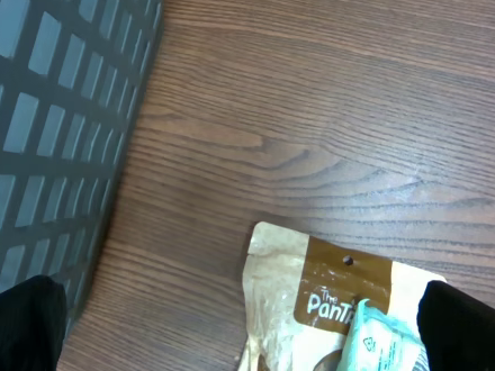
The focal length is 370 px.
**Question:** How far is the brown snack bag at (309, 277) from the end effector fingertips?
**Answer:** 7.5 inches

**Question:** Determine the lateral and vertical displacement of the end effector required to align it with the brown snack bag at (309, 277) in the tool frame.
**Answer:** right by 2.1 inches, down by 4.7 inches

